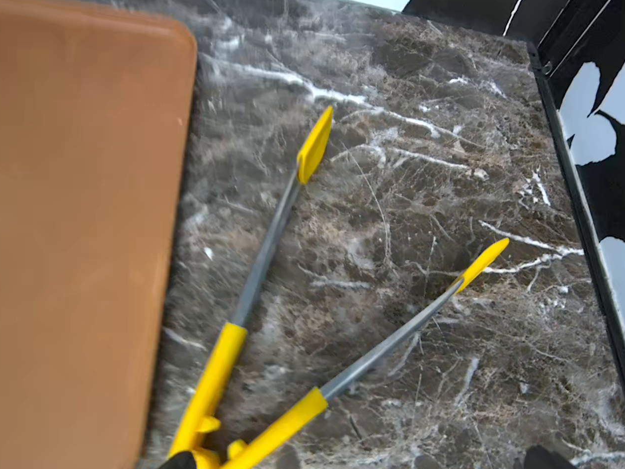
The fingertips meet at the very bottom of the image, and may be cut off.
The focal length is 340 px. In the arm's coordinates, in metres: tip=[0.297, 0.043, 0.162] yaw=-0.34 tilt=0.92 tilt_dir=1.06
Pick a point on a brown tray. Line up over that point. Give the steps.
Brown tray: at (40, 92)
Where the gripper would land: (318, 450)
Error right in the image: about -0.243 m
Error up in the image: about 0.245 m
Image right, in the arm's axes = (cos(yaw), sin(yaw)) = (cos(-0.34), sin(-0.34)) = (0.943, -0.333)
Image up, in the arm's axes = (-sin(yaw), cos(yaw)) = (0.333, 0.943)
Move = error right * image right + error up * image up = -0.243 * (0.943, -0.333) + 0.245 * (0.333, 0.943) = (-0.148, 0.312) m
Target = tip + move = (0.297, 0.043) + (-0.148, 0.312) = (0.149, 0.355) m
Length of the move = sqrt((-0.148)^2 + 0.312^2) = 0.345 m
Lined up to begin with (within 0.02 m)? 0.345 >= 0.02, so no
